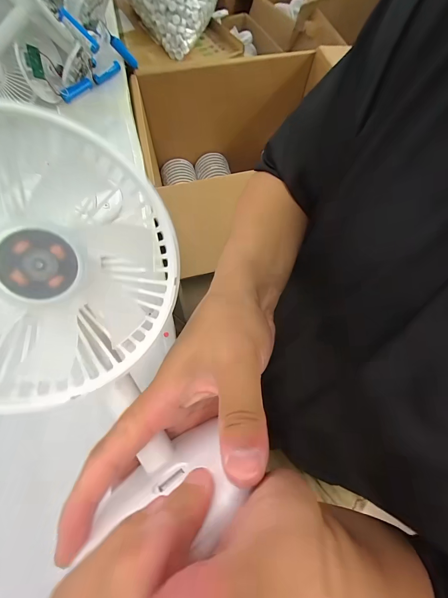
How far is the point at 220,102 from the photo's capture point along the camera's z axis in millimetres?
751

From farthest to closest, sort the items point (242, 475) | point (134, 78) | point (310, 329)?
1. point (134, 78)
2. point (310, 329)
3. point (242, 475)

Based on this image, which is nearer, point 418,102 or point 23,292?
point 23,292

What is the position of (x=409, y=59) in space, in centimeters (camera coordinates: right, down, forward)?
(10.7, -13.9, 16.1)

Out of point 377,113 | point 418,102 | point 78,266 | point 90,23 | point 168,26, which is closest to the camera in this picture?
point 78,266

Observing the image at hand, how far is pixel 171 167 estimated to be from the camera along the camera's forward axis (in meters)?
0.884

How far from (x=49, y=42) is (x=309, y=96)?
56.8 cm

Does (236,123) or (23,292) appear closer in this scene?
(23,292)

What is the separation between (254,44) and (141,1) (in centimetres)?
71.5

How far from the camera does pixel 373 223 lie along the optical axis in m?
0.191

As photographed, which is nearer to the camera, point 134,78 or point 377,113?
point 377,113

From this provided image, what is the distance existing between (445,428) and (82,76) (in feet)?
2.584

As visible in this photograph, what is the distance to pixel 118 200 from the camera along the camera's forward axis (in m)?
0.142

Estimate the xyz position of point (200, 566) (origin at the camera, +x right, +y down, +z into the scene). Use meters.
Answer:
(-0.006, 0.070, 0.073)

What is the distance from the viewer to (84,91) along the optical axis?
22.70 inches

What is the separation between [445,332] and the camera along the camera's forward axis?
0.152m

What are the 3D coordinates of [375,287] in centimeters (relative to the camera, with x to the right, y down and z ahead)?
(10.7, -0.8, 19.6)

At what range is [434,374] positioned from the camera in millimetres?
157

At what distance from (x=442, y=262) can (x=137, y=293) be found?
0.175 metres

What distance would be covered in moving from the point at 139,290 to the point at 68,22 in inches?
24.04

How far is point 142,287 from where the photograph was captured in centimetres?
15.8

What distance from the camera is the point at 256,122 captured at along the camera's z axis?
0.828 metres

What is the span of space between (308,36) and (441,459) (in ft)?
5.037
